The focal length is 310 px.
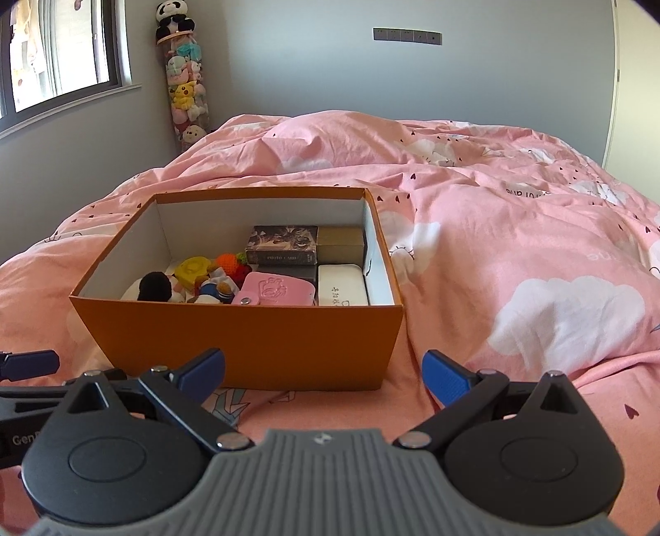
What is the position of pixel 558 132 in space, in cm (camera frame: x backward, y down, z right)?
(-156.0, -104.3, 167.2)

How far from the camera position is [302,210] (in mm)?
395

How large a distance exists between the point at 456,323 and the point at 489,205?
0.590ft

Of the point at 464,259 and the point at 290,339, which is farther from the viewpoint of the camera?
the point at 464,259

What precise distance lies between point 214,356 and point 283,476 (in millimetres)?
76

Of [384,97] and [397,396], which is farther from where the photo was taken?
[384,97]

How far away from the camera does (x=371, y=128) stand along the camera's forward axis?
686 mm

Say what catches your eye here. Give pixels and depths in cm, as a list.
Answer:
- dark photo-card box (282,244): 37.3 cm
- pink duvet (515,247): 31.0 cm
- open orange box (247,338): 23.2 cm
- pink wallet (274,289): 31.3 cm
- tan box (342,243): 37.6 cm
- white case (342,284): 36.0 cm

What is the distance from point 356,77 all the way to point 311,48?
35.8 centimetres

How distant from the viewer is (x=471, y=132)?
3.268 ft

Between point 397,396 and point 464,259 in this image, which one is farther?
point 464,259

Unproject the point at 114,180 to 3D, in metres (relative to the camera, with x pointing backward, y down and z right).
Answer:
(-1.389, -0.549, -1.191)

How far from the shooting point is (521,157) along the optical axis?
0.828 metres

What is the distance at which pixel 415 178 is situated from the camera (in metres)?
0.540

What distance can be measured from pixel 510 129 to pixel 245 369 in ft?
4.261

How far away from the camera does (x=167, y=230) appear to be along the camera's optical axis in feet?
1.328

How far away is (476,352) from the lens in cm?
24.9

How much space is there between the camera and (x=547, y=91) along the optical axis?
4.607 ft
